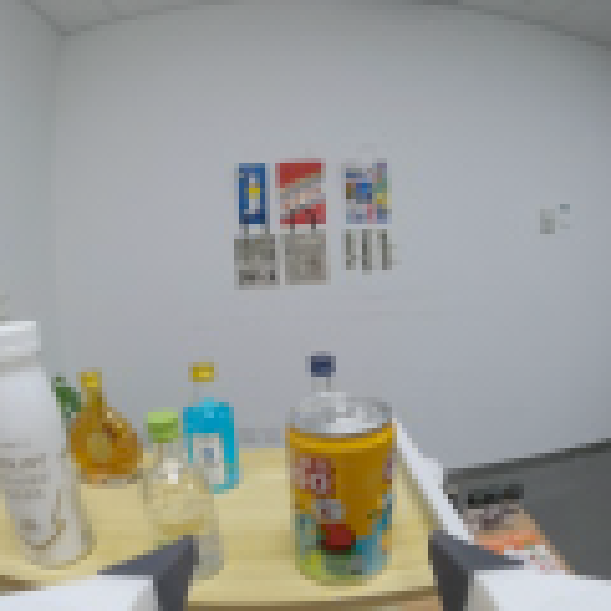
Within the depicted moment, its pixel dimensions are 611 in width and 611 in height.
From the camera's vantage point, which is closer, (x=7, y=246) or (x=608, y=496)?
(x=7, y=246)

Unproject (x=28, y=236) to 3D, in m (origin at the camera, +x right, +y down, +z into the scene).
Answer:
(-1.235, -0.324, 1.696)

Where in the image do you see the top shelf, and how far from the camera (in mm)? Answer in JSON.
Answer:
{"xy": [252, 567], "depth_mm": 225}

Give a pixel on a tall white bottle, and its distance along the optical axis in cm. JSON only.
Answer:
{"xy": [28, 445], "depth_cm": 19.9}

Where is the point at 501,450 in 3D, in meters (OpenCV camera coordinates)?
(1.079, 0.784, 2.183)

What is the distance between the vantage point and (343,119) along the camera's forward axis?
6.397 feet

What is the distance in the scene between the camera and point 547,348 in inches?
83.77

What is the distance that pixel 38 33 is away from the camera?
156.0cm

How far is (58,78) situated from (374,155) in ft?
5.53

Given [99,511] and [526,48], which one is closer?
[99,511]

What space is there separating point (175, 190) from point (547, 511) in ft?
7.70

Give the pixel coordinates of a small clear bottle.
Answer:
(180,496)

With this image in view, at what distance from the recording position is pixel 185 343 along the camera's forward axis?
2026 mm

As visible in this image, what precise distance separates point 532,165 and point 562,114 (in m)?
0.42

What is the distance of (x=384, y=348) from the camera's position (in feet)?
6.82

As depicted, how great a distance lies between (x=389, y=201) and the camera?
2.00 metres

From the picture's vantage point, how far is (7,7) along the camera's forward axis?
1.24 m

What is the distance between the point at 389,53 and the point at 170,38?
108.5cm

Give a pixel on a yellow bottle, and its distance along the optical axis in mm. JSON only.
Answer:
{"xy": [104, 445], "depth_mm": 315}

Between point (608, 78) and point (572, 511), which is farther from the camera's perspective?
point (608, 78)

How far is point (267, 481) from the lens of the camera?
1.091 ft

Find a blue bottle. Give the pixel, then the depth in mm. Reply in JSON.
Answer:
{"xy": [211, 430], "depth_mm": 307}
